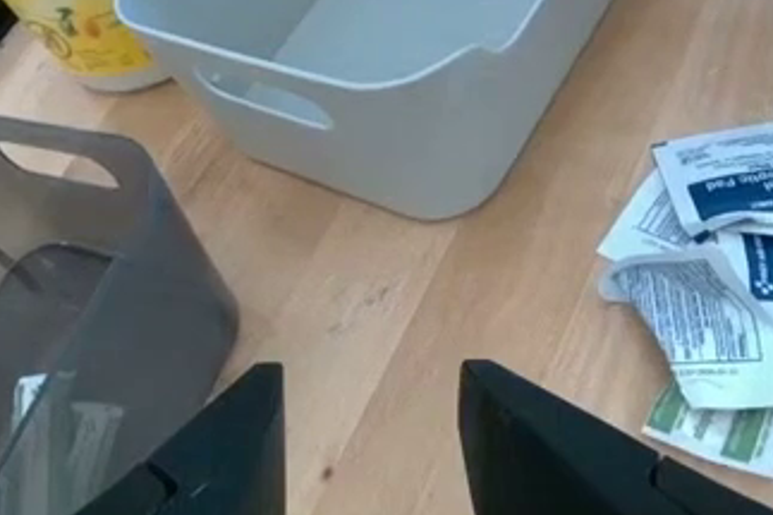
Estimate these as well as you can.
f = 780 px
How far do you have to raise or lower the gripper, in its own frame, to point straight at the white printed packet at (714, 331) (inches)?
You'd move 1.5 inches down.

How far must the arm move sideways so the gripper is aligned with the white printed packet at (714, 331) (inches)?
4.1 inches right, more or less.

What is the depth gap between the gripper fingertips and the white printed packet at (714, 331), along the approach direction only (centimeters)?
It's 9.5 centimeters.

